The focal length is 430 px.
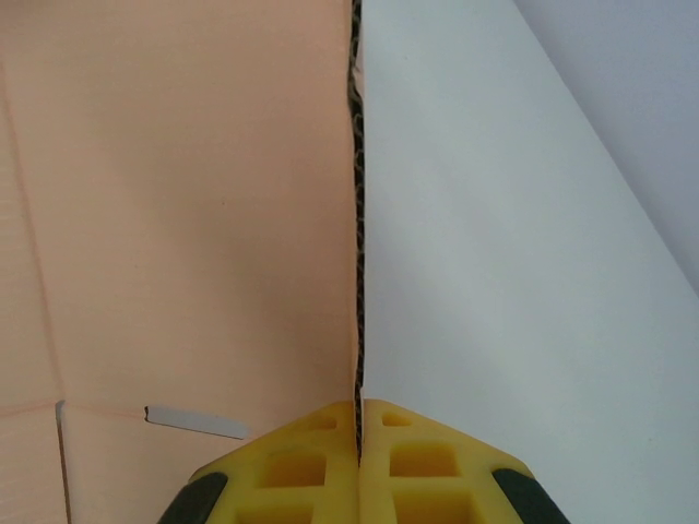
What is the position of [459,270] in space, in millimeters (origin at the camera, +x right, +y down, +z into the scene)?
(69, 6, 275)

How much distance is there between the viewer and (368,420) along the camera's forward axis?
0.261 feet

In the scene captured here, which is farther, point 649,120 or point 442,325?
point 649,120

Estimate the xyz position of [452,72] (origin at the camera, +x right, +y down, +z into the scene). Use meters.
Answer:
(0.080, -0.149, 0.335)

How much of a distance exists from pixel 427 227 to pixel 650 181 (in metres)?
0.320

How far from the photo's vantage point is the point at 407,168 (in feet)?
0.900

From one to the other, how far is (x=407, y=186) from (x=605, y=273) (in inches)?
9.25

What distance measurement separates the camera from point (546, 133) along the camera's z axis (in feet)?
1.298

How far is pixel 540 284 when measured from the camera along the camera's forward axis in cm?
32.2

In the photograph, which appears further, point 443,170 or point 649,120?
point 649,120

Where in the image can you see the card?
(187, 218)

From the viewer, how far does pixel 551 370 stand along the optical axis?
301 millimetres

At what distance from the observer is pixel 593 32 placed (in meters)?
0.406

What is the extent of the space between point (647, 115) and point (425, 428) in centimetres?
46.3

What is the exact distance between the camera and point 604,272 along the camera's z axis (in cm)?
38.5

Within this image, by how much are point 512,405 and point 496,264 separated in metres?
0.094

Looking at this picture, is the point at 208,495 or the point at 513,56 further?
the point at 513,56

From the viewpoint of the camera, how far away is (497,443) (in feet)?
0.827
